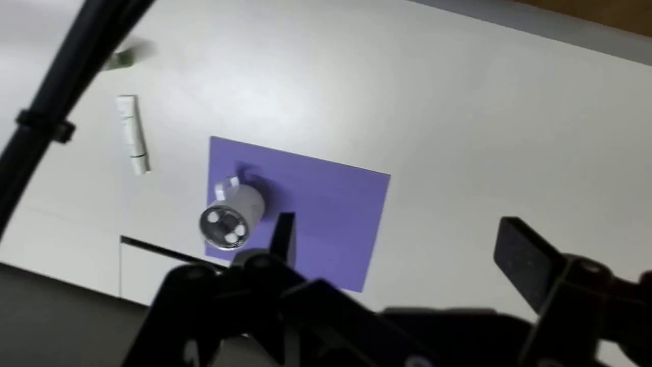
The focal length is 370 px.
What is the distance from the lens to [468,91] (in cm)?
57.5

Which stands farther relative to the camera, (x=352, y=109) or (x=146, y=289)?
(x=146, y=289)

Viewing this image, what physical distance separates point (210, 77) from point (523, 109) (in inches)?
19.67

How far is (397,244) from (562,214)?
28.1 cm

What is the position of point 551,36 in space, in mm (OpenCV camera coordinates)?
(320, -213, 534)

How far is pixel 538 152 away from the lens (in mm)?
598

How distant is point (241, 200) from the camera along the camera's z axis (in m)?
0.633

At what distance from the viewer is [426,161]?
0.627 meters

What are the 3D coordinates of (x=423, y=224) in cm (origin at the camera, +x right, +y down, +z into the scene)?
(17.2, 7.0, 67.6)

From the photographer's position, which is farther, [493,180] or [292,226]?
[493,180]

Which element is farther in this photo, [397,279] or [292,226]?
[397,279]

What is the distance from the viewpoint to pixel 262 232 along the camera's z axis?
28.47 inches

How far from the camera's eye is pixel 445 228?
67.4 cm

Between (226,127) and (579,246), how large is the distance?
2.130 ft

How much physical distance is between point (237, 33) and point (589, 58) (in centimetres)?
52.3

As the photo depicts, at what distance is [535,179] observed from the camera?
617 millimetres

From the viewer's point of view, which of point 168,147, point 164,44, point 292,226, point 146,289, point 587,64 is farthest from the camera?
point 146,289

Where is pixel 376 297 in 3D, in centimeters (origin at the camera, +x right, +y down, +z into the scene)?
(9.8, 22.8, 75.6)

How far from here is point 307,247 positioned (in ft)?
2.384

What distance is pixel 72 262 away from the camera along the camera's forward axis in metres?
0.825

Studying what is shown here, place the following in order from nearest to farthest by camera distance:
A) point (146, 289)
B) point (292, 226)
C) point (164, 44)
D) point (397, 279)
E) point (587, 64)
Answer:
point (292, 226)
point (587, 64)
point (164, 44)
point (397, 279)
point (146, 289)

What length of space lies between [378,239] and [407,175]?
0.139 m

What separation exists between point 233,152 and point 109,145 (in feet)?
0.786
